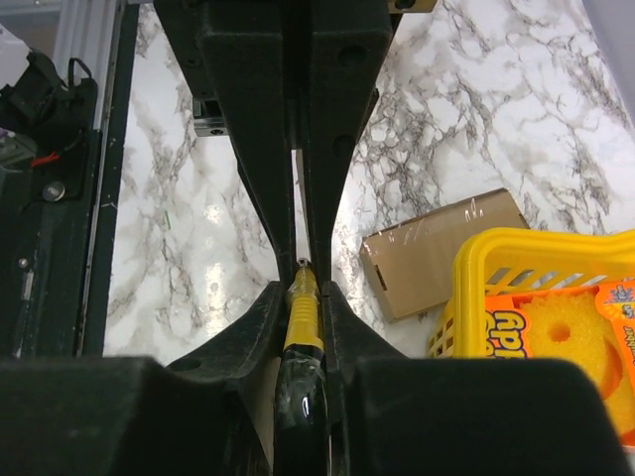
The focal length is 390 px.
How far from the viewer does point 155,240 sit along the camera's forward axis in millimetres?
502

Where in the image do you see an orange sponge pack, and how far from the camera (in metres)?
(566,337), 0.268 metres

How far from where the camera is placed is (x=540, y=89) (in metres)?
0.552

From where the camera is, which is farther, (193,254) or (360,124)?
(193,254)

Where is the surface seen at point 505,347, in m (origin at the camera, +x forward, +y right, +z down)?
(0.286, 0.137, 0.080)

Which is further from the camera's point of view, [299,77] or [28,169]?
[28,169]

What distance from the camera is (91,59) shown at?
605mm

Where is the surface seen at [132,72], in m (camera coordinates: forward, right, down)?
(0.594, -0.289, -0.258)

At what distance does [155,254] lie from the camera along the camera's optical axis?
496 mm

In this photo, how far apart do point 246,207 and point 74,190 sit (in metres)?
0.236

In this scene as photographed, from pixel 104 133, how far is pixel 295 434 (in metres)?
0.607

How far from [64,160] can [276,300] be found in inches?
21.68

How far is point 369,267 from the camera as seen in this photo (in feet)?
1.457

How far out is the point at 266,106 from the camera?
11.5cm

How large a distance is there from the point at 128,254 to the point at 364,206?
1.016 ft

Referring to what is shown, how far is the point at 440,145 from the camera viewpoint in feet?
1.736

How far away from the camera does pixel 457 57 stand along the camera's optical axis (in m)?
0.576

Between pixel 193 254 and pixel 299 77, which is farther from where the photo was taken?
pixel 193 254
